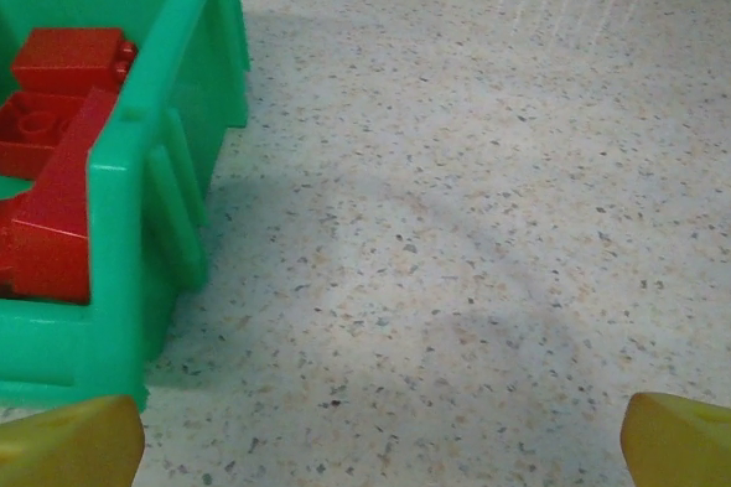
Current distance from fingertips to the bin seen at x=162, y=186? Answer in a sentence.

From the end effector fingertips to the bin seen at x=162, y=186 it is 8.3 cm.

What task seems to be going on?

Possibly sorting or picking up toy bricks

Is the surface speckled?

Yes, it's speckled

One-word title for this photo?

Bricks

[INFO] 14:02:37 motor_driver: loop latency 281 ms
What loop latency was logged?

281 ms

